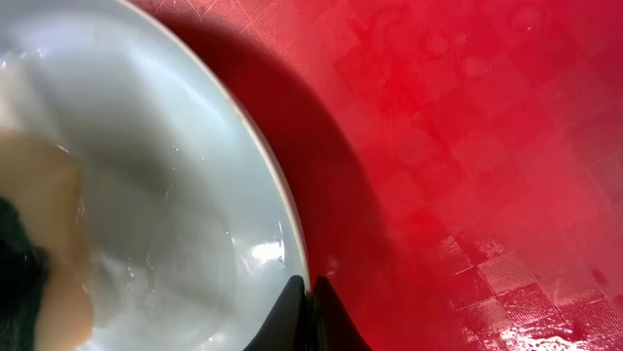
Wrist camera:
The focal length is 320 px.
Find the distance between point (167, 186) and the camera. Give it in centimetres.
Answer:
11.4cm
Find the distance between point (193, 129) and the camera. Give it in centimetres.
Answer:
10.4cm
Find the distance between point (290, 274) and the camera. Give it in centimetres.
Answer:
10.7cm
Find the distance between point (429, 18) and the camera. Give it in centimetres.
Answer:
8.3cm
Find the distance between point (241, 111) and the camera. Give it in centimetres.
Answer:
9.9cm
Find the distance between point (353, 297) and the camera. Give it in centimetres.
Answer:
11.2cm
